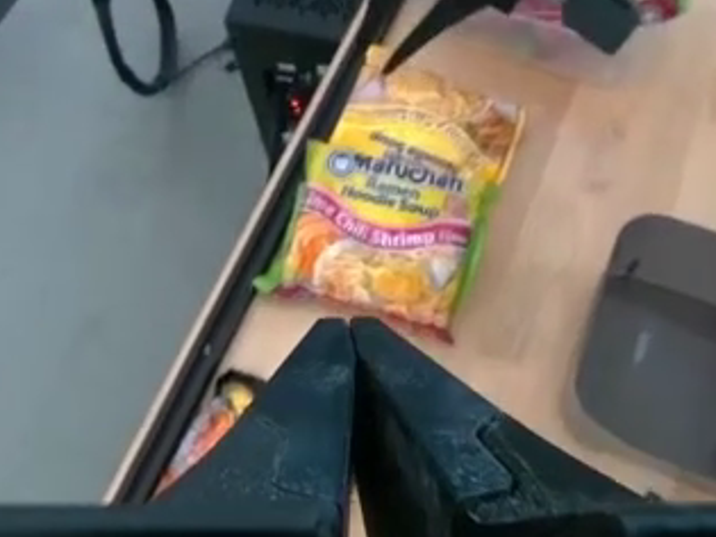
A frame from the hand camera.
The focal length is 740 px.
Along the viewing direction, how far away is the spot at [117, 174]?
5.0 feet

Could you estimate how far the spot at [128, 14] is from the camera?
5.4 feet

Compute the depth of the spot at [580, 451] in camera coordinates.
1.6 feet

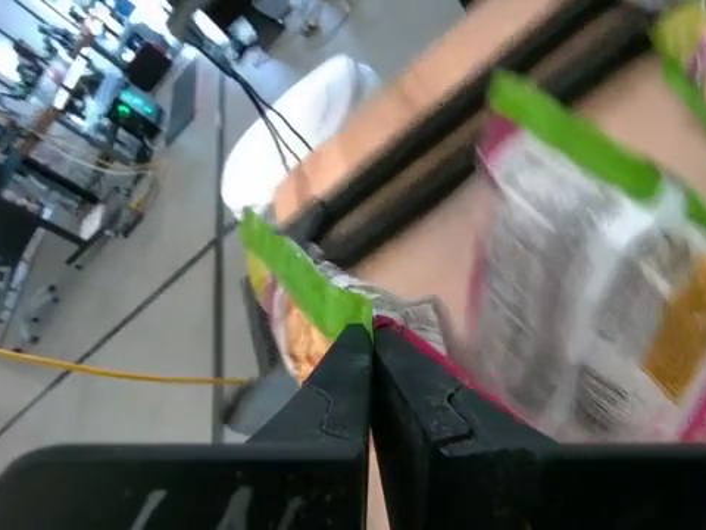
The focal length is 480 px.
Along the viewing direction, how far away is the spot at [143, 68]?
14.5 feet

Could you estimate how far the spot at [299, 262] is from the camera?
0.4 feet

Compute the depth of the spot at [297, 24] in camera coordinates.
11.3 feet

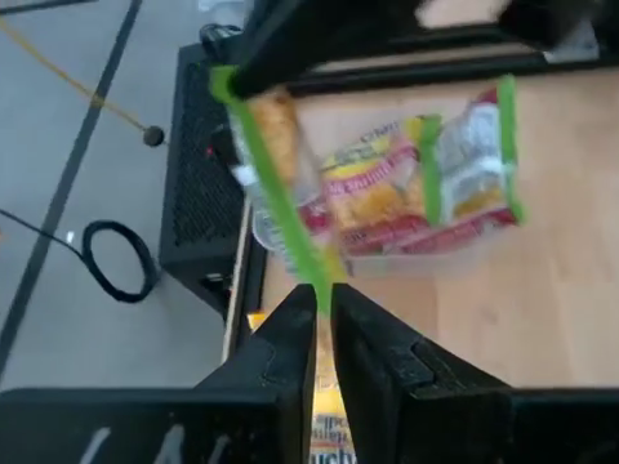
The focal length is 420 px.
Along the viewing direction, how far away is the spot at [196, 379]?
4.0 feet

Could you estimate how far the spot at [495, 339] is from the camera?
1.1 feet

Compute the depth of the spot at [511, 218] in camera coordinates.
0.9 feet

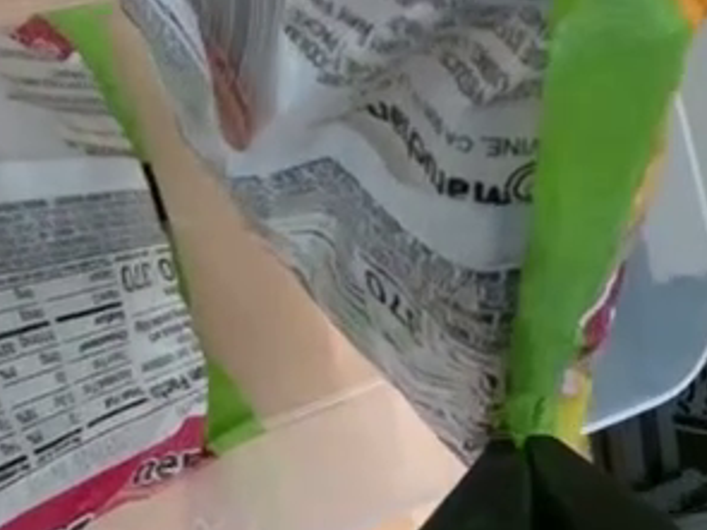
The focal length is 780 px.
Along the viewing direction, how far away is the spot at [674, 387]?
0.5 feet

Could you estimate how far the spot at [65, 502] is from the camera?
0.5 feet

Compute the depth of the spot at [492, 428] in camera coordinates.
0.4 feet

